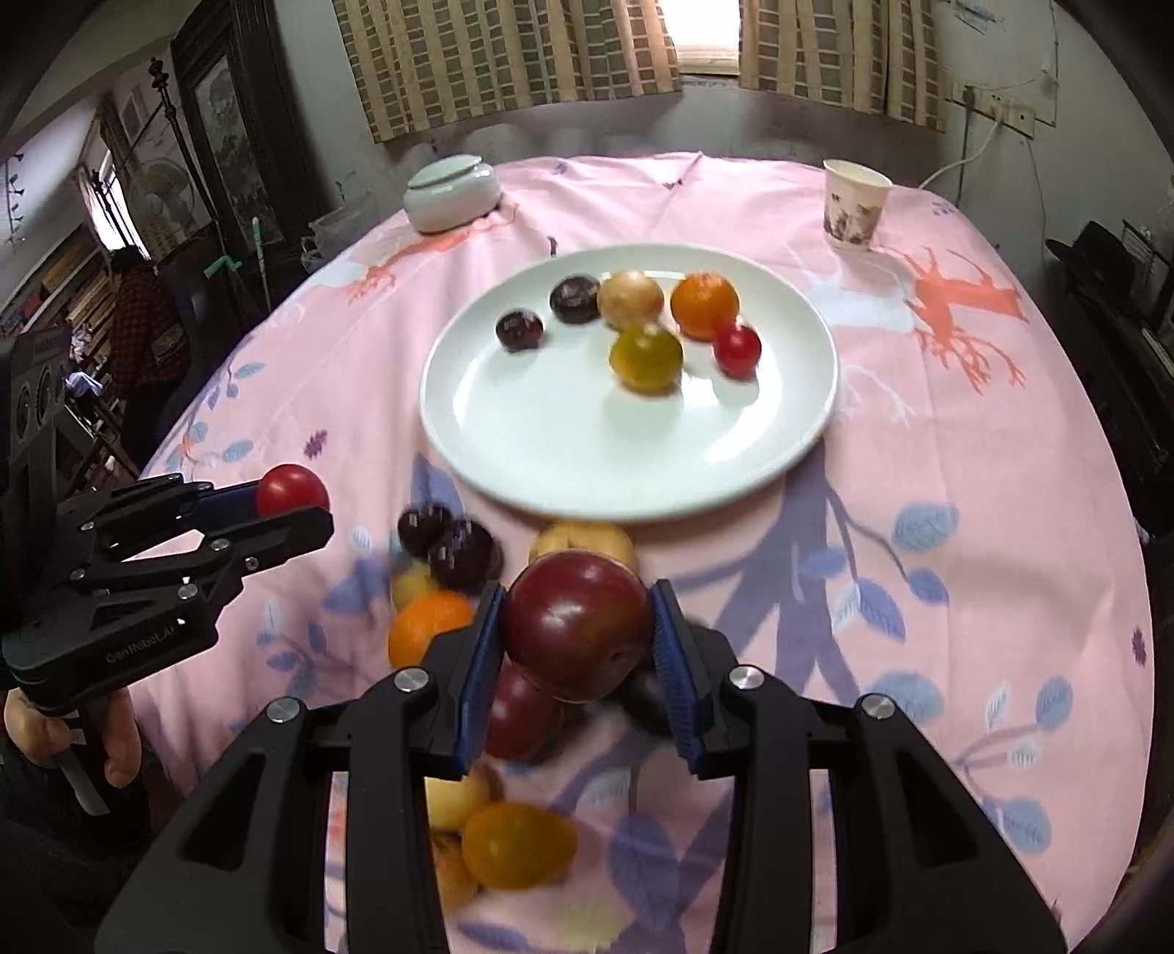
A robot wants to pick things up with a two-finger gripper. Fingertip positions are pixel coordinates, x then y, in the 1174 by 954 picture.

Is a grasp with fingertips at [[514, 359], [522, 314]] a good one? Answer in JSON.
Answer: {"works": true}

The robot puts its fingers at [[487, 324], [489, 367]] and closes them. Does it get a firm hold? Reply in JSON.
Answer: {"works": false, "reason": "slips"}

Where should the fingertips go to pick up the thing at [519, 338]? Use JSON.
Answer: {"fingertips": [[484, 341], [559, 333]]}

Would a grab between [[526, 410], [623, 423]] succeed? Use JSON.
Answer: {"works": false, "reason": "misses"}

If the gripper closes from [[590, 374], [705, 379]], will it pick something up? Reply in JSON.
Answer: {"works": true}

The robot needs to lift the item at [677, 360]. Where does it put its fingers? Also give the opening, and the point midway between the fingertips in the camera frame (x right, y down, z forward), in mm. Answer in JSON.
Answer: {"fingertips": [[600, 370], [696, 381]], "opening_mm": 59, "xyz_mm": [40, -63, 264]}

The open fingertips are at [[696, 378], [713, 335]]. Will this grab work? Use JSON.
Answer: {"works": false, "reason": "slips"}

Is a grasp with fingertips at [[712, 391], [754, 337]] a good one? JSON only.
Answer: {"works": true}

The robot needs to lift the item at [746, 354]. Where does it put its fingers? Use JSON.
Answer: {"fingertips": [[701, 367], [770, 357]]}

